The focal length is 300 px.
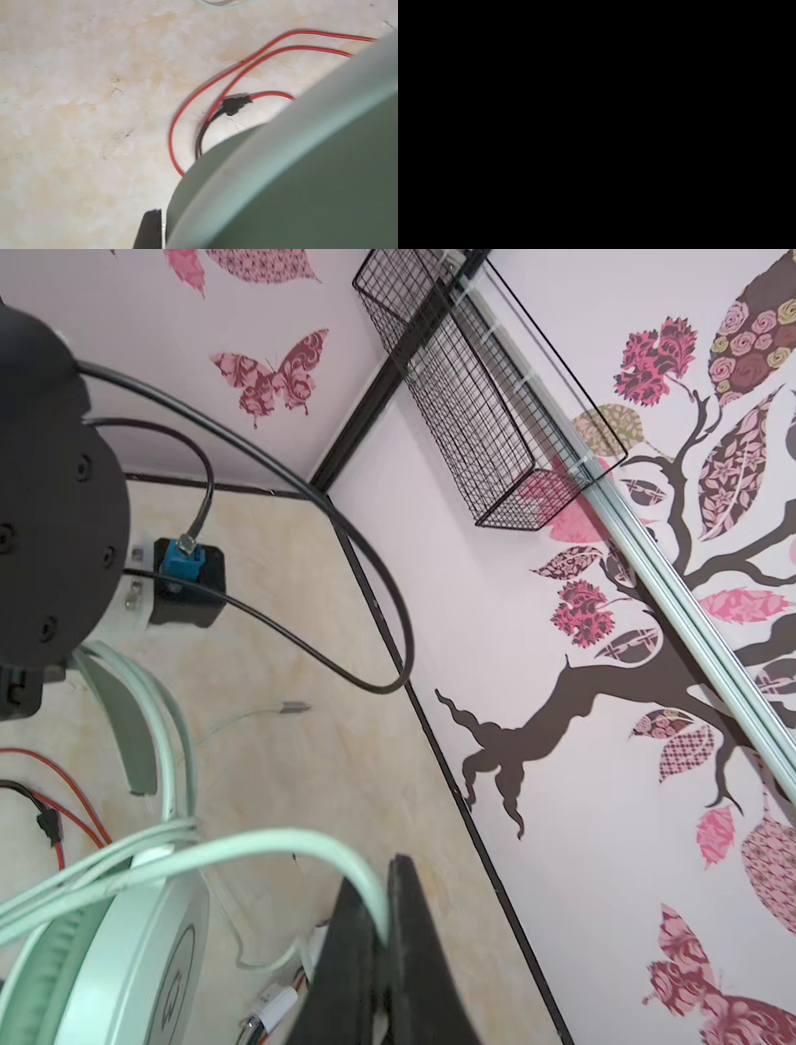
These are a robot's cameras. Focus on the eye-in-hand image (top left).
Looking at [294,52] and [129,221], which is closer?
[294,52]

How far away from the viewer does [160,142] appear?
33.3 centimetres

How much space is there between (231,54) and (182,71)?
0.056 m

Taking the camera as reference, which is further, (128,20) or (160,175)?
(160,175)

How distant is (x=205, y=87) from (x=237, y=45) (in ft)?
0.177

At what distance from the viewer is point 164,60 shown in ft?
1.051

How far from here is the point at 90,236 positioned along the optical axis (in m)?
0.351

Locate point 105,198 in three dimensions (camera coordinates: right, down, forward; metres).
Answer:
(-0.106, 0.075, 0.344)

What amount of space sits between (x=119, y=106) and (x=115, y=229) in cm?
12.7

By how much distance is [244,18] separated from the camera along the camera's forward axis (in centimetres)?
31.1

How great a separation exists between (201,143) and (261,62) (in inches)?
4.08

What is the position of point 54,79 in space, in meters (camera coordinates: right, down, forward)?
(-0.169, -0.048, 0.327)

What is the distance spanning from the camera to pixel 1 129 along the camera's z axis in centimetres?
33.8

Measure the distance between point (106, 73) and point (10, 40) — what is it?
0.420ft

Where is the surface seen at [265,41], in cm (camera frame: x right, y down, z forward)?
(7.0, -8.3, 31.4)

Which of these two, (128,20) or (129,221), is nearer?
(128,20)

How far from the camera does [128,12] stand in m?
0.314

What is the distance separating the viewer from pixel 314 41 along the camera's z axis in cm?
31.3

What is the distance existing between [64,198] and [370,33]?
36.9cm

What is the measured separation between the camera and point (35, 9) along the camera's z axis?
316 millimetres

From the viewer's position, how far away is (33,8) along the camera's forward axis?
0.316 meters
